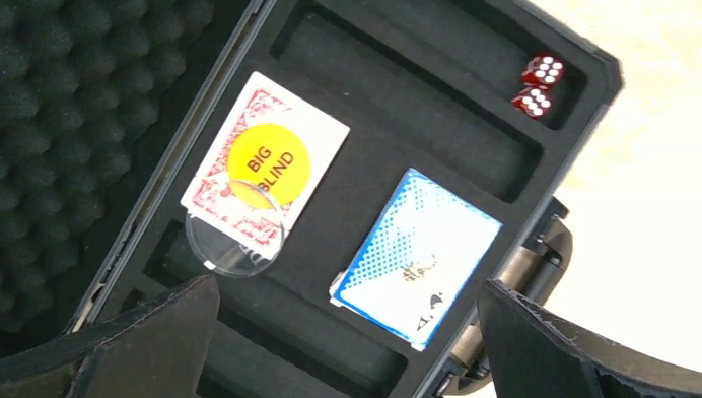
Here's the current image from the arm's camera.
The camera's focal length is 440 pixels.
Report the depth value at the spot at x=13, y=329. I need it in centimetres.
25.7cm

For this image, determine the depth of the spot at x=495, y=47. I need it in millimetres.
281mm

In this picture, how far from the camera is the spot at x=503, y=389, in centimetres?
11.7cm

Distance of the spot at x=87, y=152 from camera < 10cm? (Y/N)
N

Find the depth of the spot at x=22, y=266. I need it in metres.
0.246m

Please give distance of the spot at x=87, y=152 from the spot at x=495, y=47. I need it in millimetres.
248mm

